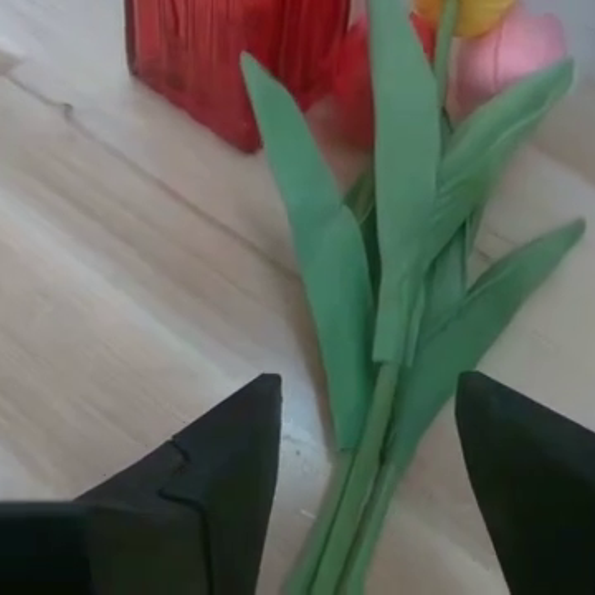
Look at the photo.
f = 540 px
**How far does the pink tulip @ (521, 48) sit to either side of the jaws?
A) right: 5 cm
B) left: 5 cm**
A)

**how far is the thin green stem @ (367, 460) away from the gripper tips
A) 4 cm
B) 1 cm
C) 6 cm
D) 2 cm**
D)

**Along the approach direction, how far is the leaf @ (326, 237) past the fingertips?
A) 3 cm
B) 6 cm**
A)

**Tell me whether the jaws would still fall short of the pink tulip @ (521, 48) once pushed 6 cm along their axis.
A) Yes
B) No**
A)

